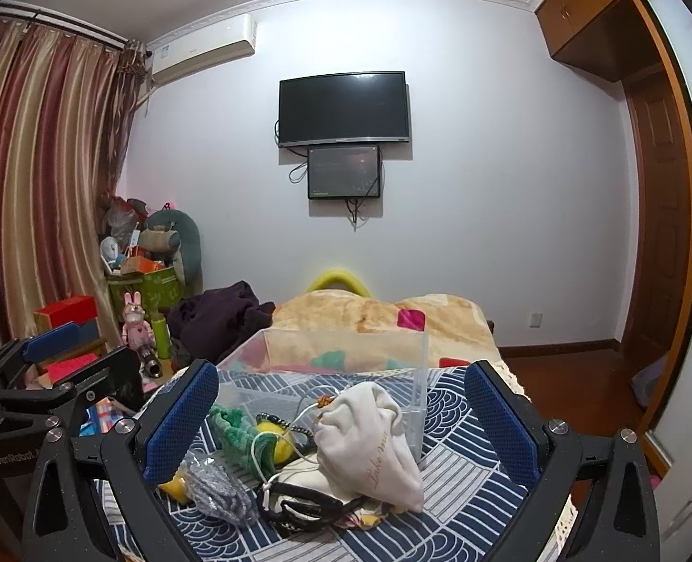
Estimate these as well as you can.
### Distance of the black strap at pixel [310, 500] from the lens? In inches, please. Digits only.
7.4

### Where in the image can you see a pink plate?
Not in this picture

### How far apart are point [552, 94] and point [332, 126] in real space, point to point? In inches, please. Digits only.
57.1

